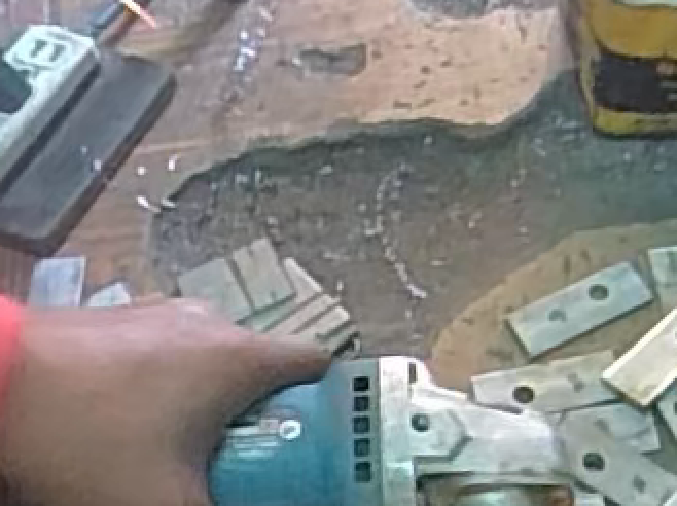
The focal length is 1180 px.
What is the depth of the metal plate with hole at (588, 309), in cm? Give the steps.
Edges: (515, 340), (643, 277)
Actual span ≈ 6.7 cm
Apparent span = √((643 - 515)² + (340 - 277)²) = 143 px
Depth = focal length × actual span / apparent span = 1180 × 6.7 / 143 = 55.3 cm
